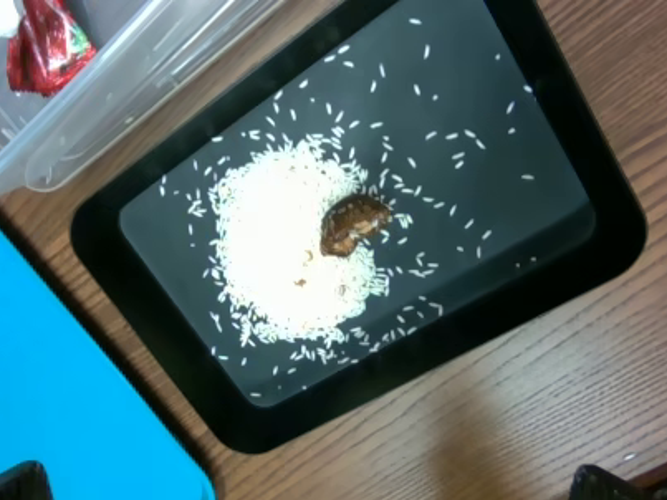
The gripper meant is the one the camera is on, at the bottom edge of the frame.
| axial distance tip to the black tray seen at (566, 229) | 22.1 centimetres. |
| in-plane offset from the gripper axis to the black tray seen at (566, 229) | Right: 14.6 centimetres / down: 2.0 centimetres. |
